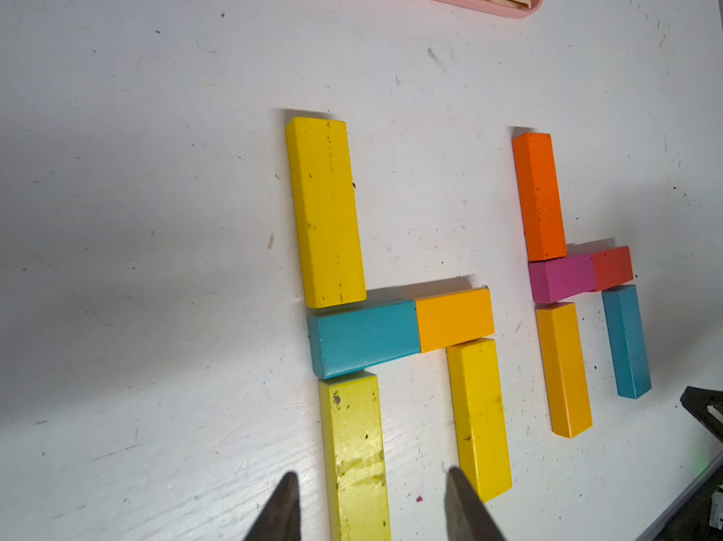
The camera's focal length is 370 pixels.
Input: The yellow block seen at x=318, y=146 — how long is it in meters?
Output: 0.090 m, roughly.
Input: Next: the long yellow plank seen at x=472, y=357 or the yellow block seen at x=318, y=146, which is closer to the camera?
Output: The yellow block, by the look of it.
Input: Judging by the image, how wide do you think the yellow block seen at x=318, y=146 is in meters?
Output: I'd say 0.031 m.
